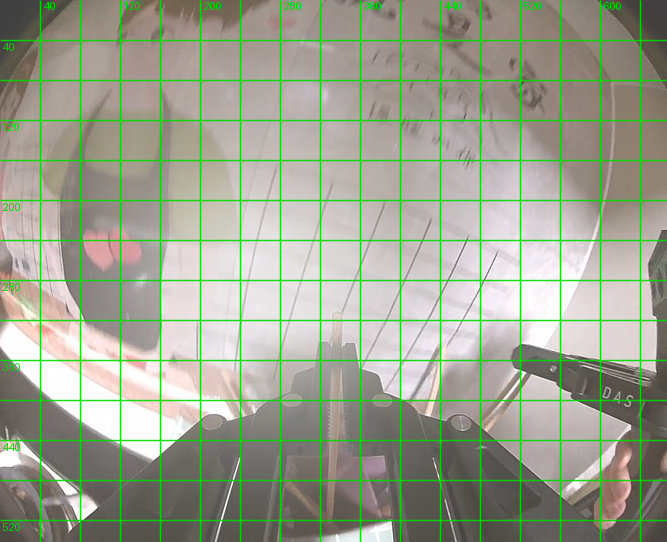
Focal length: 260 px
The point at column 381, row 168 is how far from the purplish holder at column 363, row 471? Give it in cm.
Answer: 26.8
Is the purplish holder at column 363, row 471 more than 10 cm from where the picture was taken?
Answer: Yes.
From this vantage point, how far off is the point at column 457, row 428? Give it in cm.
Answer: 6.2
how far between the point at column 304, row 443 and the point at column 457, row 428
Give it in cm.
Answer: 4.7
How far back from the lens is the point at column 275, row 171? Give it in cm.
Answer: 16.3
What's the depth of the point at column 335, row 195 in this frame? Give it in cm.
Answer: 17.4
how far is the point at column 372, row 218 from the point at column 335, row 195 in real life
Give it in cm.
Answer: 3.2
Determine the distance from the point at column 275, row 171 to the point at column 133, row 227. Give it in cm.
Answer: 13.3
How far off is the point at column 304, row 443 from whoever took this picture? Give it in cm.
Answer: 6.6
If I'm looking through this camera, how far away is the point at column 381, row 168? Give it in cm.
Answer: 16.8
